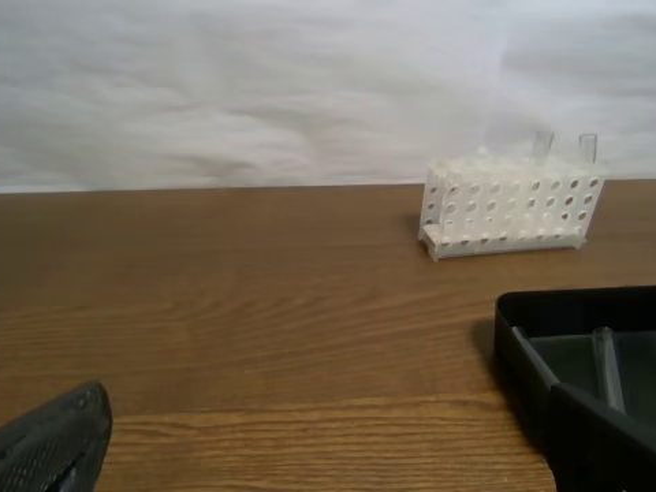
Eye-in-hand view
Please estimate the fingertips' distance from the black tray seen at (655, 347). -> 37.9 centimeters
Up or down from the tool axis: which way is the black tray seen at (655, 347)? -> down
